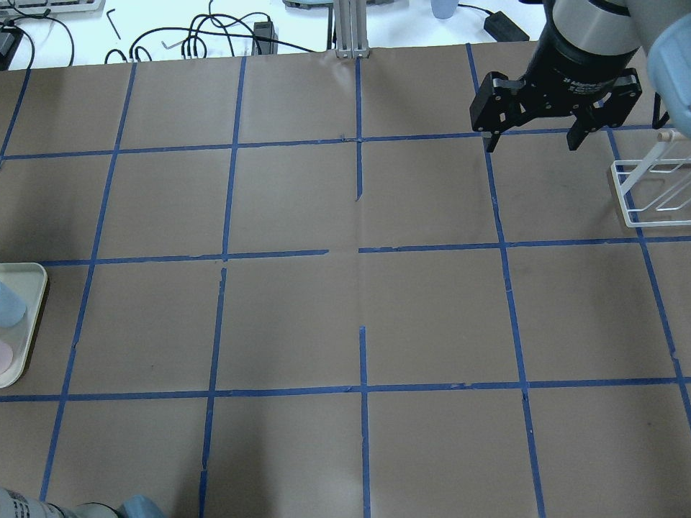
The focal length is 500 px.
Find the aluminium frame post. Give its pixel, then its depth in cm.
(351, 35), 101.0 cm
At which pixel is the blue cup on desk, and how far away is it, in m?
(440, 8), 1.195 m
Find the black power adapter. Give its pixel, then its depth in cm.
(497, 24), 117.0 cm
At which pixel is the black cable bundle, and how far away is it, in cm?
(198, 31), 118.7 cm
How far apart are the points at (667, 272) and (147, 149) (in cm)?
97.5
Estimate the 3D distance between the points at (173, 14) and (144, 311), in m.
0.832
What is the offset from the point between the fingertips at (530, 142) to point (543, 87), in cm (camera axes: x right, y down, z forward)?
-3.2, -2.0, -12.1
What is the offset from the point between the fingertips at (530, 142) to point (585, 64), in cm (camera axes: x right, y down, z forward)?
-1.3, -2.6, -16.0
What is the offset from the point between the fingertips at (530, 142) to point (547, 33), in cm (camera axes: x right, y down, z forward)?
-3.9, -5.6, -14.8
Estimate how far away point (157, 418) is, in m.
0.783
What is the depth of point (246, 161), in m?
0.981
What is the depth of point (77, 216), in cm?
94.6
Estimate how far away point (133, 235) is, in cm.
92.3
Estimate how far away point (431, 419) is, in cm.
76.4
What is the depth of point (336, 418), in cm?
76.9
